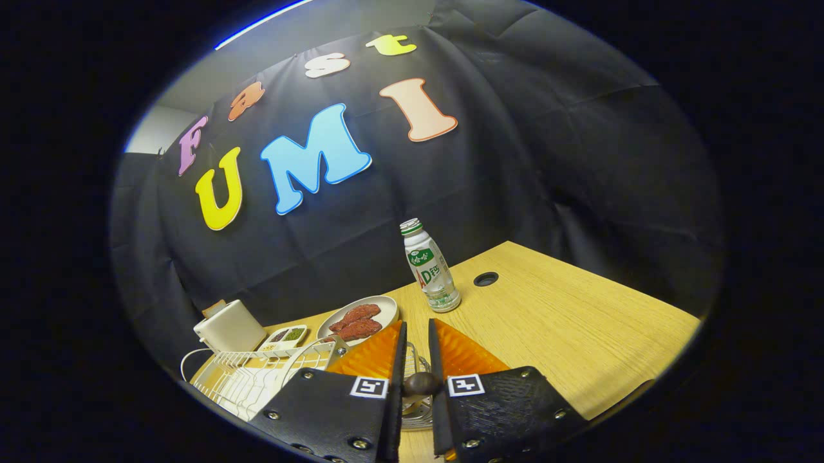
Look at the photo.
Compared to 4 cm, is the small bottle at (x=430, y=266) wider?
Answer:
Yes.
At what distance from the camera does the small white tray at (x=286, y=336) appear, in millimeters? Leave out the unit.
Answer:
437
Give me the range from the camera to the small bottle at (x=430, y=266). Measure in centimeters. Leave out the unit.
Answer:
33.5
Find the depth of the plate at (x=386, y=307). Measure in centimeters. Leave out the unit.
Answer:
45.5
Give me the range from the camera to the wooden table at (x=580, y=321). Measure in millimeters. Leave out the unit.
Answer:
194
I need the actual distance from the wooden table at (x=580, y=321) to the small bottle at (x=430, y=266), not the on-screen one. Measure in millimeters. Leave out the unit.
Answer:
249
